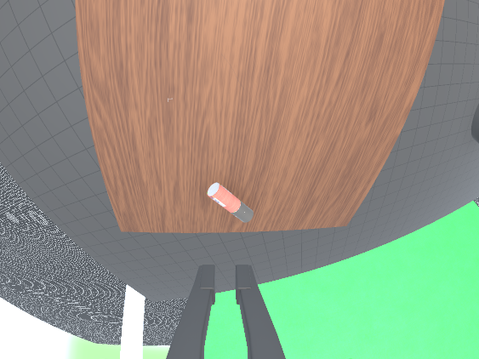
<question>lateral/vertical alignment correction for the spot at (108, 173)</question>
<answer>Correction is 0.099 m left and 0.053 m up.</answer>
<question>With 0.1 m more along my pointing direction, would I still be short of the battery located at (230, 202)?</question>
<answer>nope</answer>
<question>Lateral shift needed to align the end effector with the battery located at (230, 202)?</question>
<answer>Looks like 0.004 m right.</answer>
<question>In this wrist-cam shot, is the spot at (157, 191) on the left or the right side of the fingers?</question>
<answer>Left, I think.</answer>
